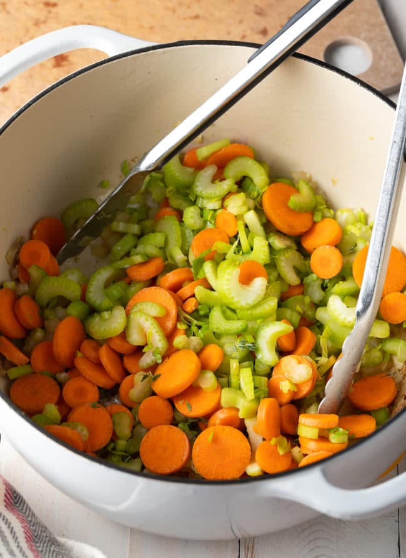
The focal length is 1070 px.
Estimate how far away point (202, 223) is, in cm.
67.7
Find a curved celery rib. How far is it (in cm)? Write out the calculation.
Pixel: (57, 289)
Endpoints: (35, 293), (80, 287)
Size in pixels = √((80 - 35)² + (293 - 287)²) = 45 px
True size ≈ 2.7 cm
Distance = focal length × true size / size in pixels = 1070 × 2.7 / 45 = 64.2 cm
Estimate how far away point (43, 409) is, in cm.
61.4
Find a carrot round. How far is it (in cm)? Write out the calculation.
Pixel: (221, 453)
Endpoints: (192, 455), (250, 450)
Size in pixels = √((250 - 192)² + (455 - 450)²) = 58 px
True size ≈ 3.3 cm
Distance = focal length × true size / size in pixels = 1070 × 3.3 / 58 = 60.9 cm
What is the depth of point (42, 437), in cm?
52.8
